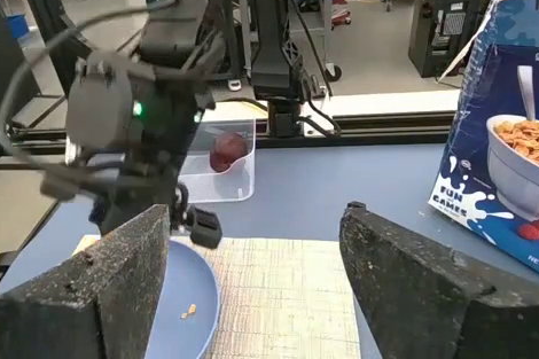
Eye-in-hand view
Q1. I need the distance between the fingertips and the small dark-red fruit @ (529, 232). (in cm) No need to be exact. Spell it out.
A1. Forty centimetres.

Q2. Is the spoon beyond where the jaws end up after a 40 centimetres advance along their pointing direction?
A2. No.

Q3. How big is the sideways gap from the hand to the spoon, and which way in cm? No need to be exact. Spell it out.
A3. Twenty-seven centimetres to the right.

